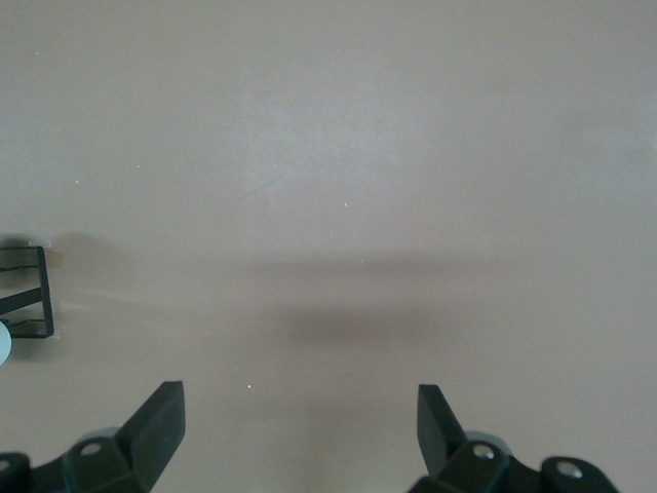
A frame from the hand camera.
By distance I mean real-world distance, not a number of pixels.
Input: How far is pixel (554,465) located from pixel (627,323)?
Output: about 59.3cm
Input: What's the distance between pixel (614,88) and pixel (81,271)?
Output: about 76.7cm
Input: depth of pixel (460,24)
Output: about 50.7cm
